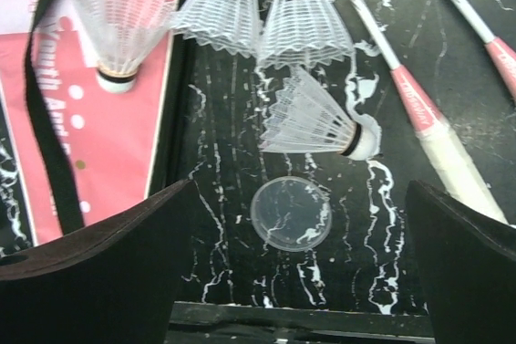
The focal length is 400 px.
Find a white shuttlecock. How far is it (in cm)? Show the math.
Pixel: (123, 10)
Edge pixels: (88, 38), (173, 10)
Apparent size = √((173 - 88)² + (38 - 10)²) = 89 px
Physical size ≈ 6.5 cm
Depth = focal length × physical size / apparent size = 400 × 6.5 / 89 = 29.2 cm
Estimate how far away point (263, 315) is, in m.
0.37
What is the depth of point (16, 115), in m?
0.32
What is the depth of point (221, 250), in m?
0.35
